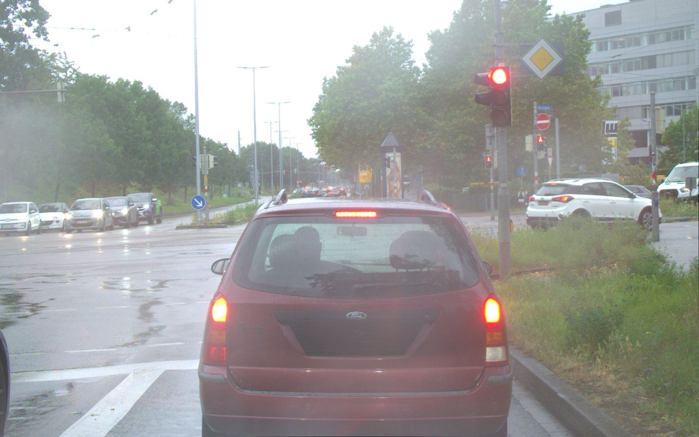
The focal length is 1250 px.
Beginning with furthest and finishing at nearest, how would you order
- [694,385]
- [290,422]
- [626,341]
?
1. [626,341]
2. [694,385]
3. [290,422]

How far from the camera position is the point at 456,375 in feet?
20.0

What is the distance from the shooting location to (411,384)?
608 cm

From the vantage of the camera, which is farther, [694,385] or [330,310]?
[694,385]

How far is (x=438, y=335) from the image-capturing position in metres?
6.12

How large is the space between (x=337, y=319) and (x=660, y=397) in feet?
9.76

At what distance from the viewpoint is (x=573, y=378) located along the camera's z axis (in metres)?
9.25

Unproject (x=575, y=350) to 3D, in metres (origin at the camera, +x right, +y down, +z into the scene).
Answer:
(1.86, 1.10, 10.14)

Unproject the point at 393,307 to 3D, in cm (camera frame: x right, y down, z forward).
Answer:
(23, 45, 611)

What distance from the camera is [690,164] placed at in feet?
23.3

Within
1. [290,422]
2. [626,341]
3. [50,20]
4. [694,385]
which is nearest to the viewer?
[290,422]

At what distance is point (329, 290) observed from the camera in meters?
6.11

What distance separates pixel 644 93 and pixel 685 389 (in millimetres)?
2162

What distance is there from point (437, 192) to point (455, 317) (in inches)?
24.5

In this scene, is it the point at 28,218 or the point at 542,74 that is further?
the point at 28,218

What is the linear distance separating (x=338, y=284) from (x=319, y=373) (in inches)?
17.4

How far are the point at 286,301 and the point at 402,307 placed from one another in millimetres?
587

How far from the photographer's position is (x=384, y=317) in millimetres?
6102

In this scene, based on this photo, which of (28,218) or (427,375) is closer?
(427,375)

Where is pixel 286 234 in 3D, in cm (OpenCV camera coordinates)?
(-30, 10, 619)

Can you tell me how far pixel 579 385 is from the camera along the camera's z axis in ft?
29.5

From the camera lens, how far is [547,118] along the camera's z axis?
44.7 meters

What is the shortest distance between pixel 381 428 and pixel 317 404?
331mm
